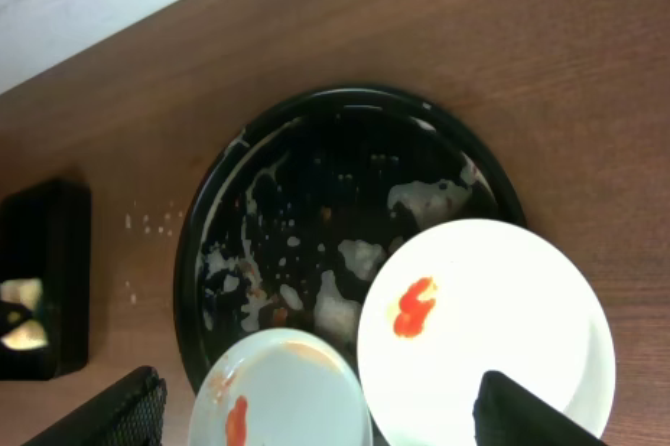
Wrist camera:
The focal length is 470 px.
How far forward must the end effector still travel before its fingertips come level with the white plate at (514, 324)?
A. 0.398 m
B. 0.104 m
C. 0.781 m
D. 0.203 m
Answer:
D
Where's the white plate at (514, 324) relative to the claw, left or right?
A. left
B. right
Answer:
B
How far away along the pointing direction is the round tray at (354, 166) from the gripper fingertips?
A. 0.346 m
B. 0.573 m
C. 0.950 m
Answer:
A
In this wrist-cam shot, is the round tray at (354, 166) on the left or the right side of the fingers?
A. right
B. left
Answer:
A
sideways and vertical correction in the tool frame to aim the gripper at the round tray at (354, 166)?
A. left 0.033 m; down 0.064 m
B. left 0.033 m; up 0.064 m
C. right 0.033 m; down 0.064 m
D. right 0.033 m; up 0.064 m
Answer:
C
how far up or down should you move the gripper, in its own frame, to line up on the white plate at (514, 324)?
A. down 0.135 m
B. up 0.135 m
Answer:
A
